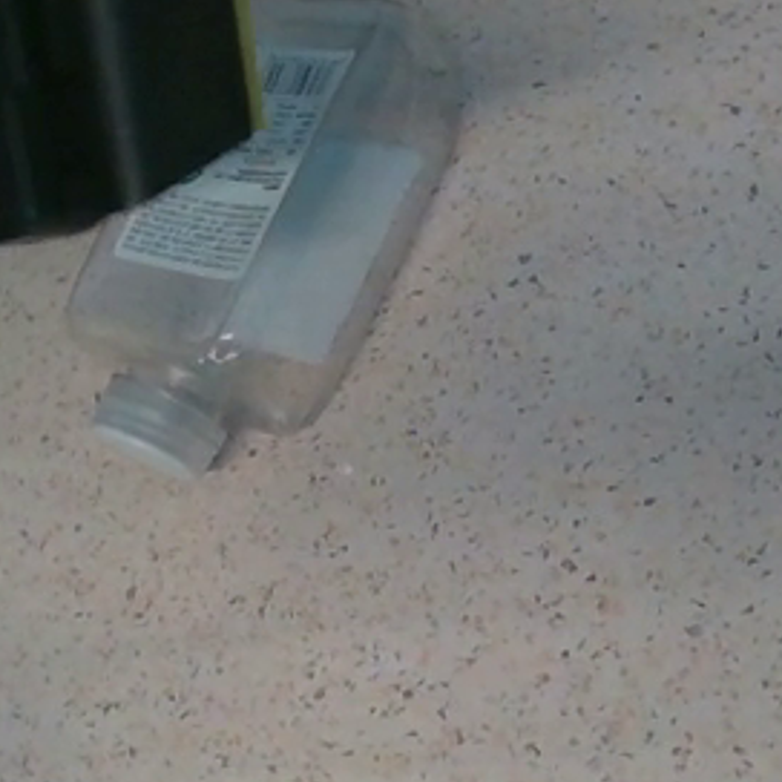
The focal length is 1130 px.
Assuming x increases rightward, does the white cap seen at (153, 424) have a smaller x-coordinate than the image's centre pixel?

yes

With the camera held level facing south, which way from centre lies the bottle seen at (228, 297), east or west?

east

